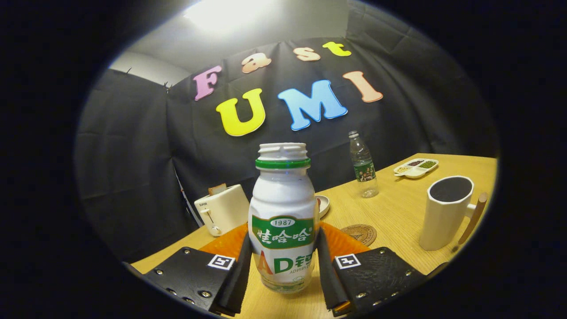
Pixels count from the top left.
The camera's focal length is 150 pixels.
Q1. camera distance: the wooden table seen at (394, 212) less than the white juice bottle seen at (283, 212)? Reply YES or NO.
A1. NO

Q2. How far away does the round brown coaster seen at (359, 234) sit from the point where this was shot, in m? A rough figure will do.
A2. ~0.20 meters

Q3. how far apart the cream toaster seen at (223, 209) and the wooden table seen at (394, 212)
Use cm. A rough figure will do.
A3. ~43 centimeters

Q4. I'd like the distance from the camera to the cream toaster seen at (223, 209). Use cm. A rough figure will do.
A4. ~37 centimeters

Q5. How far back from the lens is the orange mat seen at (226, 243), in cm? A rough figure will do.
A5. ~9 centimeters

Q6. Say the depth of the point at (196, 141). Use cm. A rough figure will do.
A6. ~77 centimeters

